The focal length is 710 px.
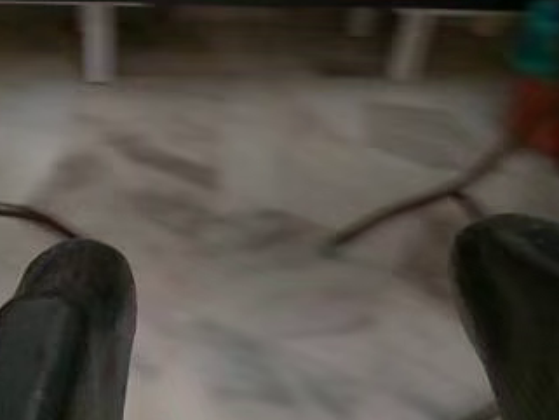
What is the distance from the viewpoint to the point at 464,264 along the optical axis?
0.103 m

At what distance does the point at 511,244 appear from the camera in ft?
0.287

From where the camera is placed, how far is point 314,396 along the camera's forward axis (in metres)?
0.974

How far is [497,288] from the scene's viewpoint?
88 mm
